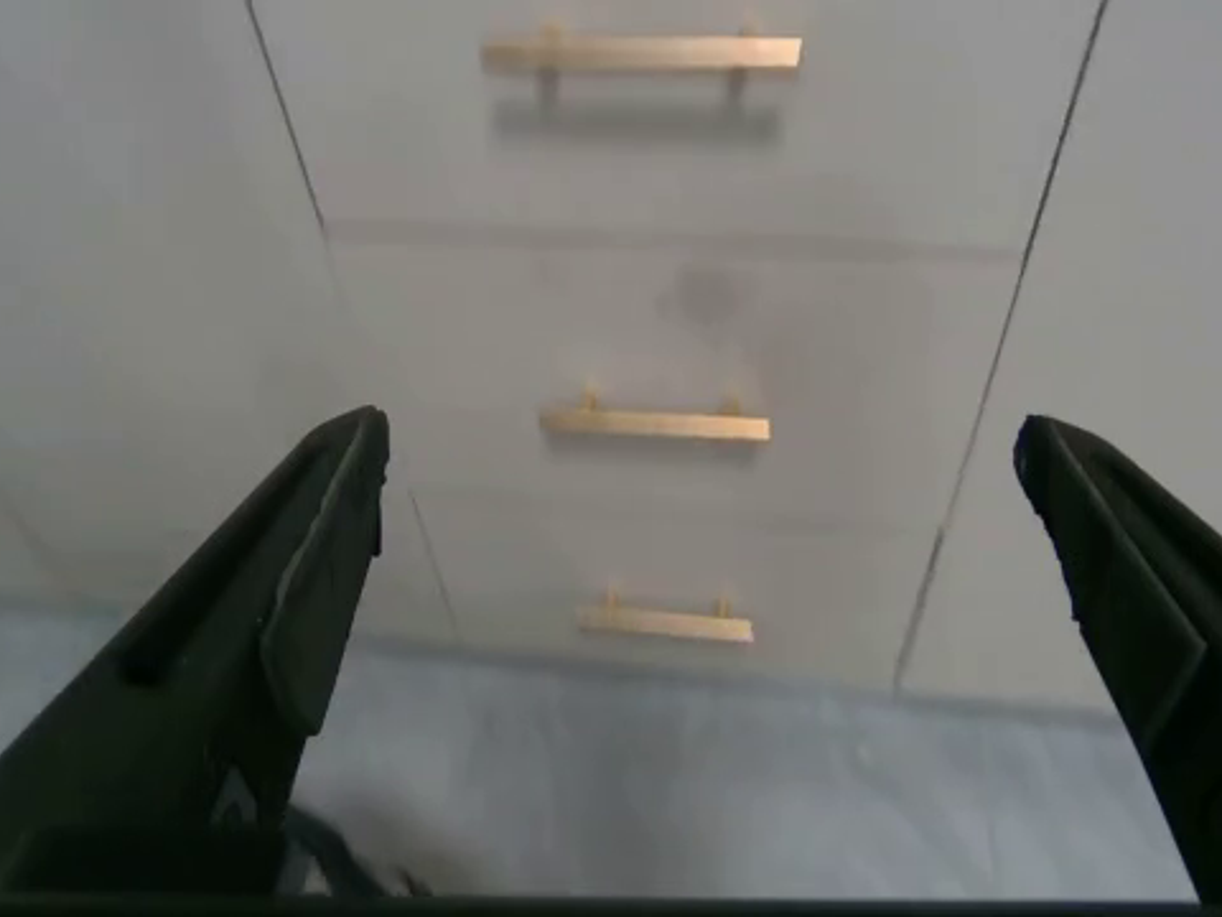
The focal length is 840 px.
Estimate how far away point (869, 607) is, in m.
0.68
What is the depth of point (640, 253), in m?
0.47
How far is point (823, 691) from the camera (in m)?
0.78
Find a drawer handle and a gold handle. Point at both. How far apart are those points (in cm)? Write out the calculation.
Drawer handle: pixel (716, 627), depth: about 71.3 cm
Gold handle: pixel (553, 52), depth: about 38.6 cm
Offset across the image: about 35.0 cm
Depth offset = 71.3 - 38.6 = 32.7 cm
Total distance = sqrt(offset across the image^2 + depth offset^2) = sqrt(35.0^2 + 32.7^2) = 47.9 cm
